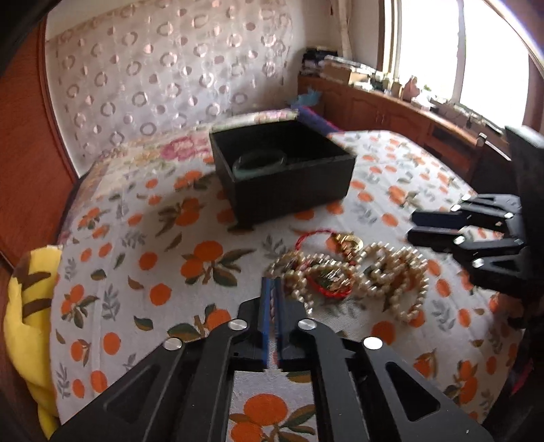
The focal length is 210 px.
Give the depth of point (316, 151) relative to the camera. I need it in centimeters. 24.7 cm
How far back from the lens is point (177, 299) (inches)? 5.9 in
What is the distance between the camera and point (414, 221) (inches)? 6.5 in
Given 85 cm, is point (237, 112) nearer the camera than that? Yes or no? No
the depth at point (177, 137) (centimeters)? 105.5 cm
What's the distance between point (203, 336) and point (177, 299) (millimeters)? 39 mm
